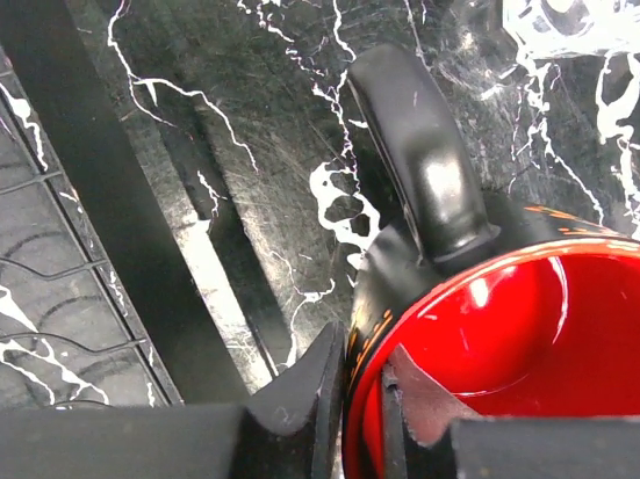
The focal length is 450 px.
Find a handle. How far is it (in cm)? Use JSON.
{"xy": [402, 103], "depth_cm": 9.8}
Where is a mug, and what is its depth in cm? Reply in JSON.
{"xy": [538, 313], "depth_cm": 17.9}
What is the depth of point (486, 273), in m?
0.095
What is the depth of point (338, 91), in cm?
18.8
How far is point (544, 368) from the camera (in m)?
0.181
